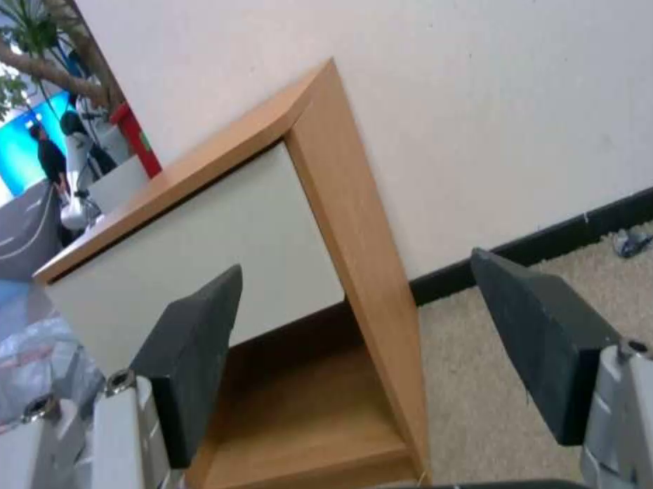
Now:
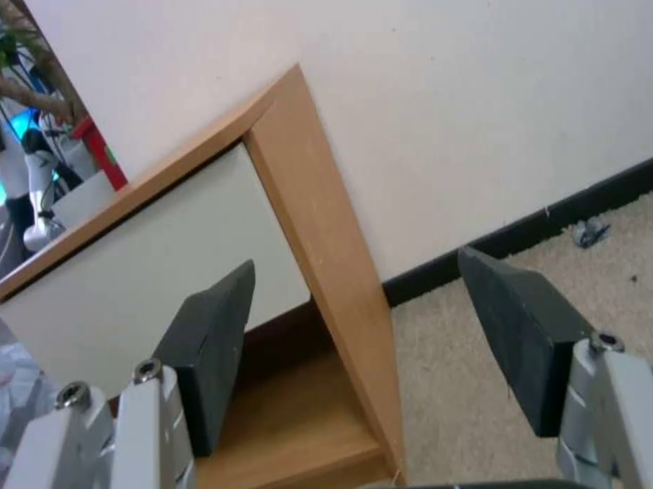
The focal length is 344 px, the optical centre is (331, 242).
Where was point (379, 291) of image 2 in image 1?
[406, 289]
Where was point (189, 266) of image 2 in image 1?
[226, 260]
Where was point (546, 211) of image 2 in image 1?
[585, 217]
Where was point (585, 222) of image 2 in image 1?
[628, 230]
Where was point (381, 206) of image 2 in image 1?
[411, 204]
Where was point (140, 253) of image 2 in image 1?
[179, 245]
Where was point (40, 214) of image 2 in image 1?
[76, 194]
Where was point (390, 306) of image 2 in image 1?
[417, 304]
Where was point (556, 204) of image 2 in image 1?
[596, 210]
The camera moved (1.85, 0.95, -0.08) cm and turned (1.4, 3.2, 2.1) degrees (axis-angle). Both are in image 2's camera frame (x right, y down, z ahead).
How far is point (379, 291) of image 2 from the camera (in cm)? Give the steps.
In image 1: (406, 289)
Lens distortion: small, but non-square pixels can throw off triangulation
Estimated depth ≈ 72.4 cm
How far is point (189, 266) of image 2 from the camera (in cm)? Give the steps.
In image 1: (226, 260)
Lens distortion: small
With the camera's turn undone = (226, 260) rotated by (-1.4, -3.2, -2.1) degrees = (205, 273)
Shift in x = 205 − 189 = 16 px
Pixels from centre = 205 − 331 = -126 px
Depth = (focal length × move right − pixels from centre × move ahead) ÷ shift = (344 × 1.85 − (-126) × (-0.08)) ÷ 16 = (636.4 − 10.08) ÷ 16 = 626.32 ÷ 16 = 39.1 cm
